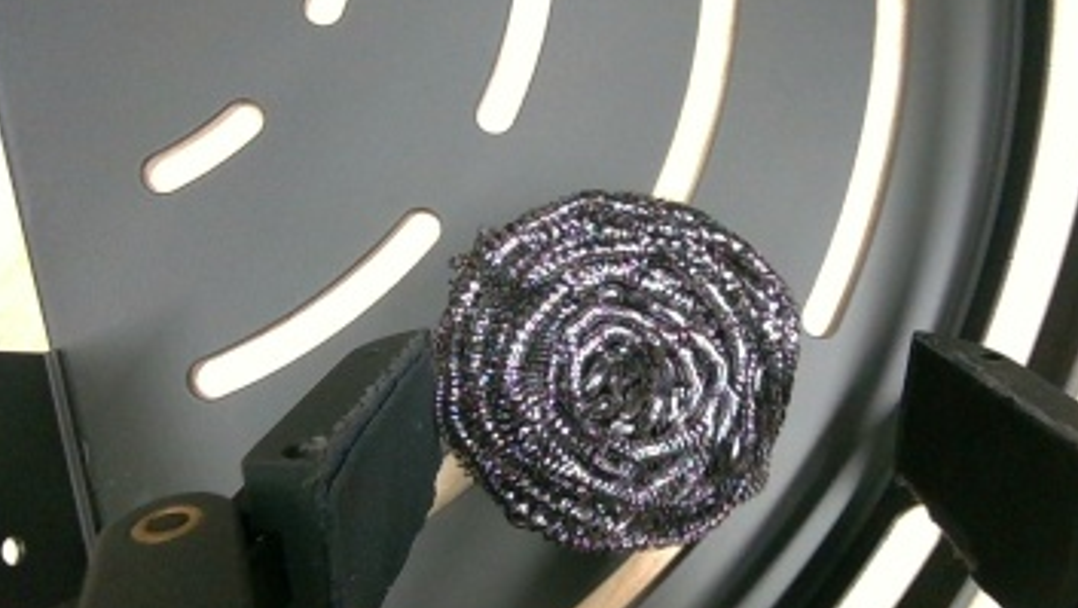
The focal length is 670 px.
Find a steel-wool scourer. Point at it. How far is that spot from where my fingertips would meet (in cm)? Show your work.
Where the fingertips would meet: pixel (667, 374), depth ≈ 11.4 cm
Steel-wool scourer: pixel (618, 368), depth ≈ 10.9 cm
Ahead = object depth - fingertip depth = 10.9 - 11.4 = -0.5 cm
Right of the fingertips ≈ -0.8 cm
Down from the fingertips ≈ -0.1 cm
Total distance = sqrt(ahead^2 + right^2 + down^2) = sqrt((-0.5)^2 + (-0.8)^2 + (-0.1)^2) = 0.9 cm
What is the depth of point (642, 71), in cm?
14.3
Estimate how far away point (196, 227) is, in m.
0.13
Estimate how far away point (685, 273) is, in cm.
11.0
